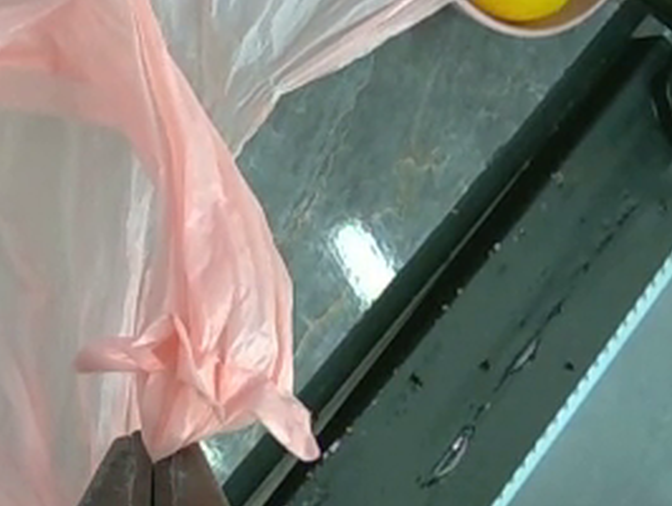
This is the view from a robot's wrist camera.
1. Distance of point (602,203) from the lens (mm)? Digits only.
568
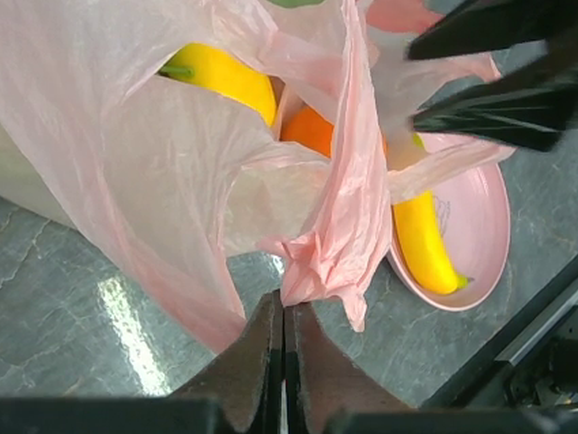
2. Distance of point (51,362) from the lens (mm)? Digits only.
318
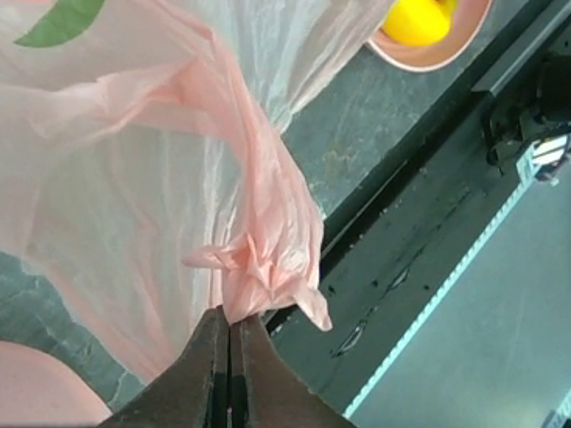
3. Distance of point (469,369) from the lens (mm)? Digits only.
634
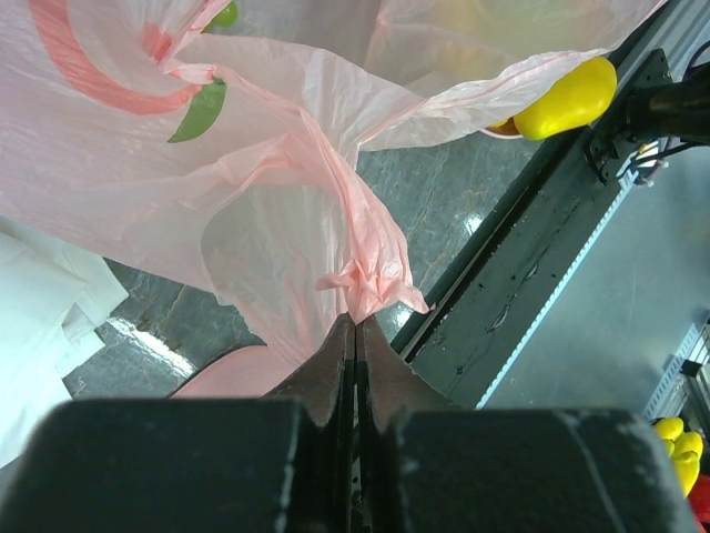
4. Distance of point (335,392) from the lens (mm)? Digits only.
82
